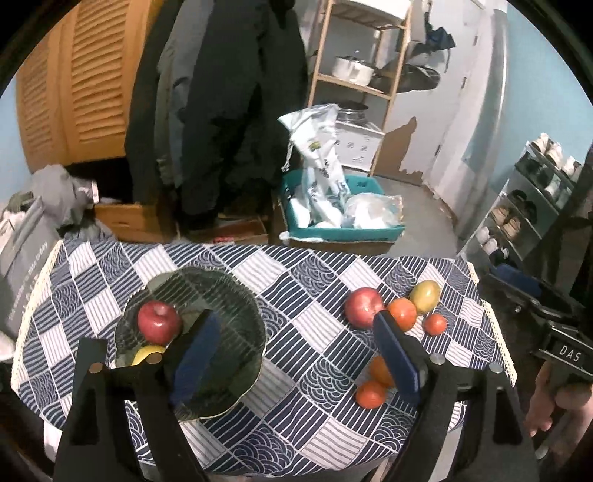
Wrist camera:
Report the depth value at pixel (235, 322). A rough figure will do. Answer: 35 cm.
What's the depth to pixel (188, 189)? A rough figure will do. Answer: 52 cm.
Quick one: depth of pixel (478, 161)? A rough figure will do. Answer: 120 cm.
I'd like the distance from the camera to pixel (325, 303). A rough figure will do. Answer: 41 cm.
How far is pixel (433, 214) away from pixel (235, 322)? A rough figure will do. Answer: 169 cm.
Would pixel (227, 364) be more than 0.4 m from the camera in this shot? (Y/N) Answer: N.
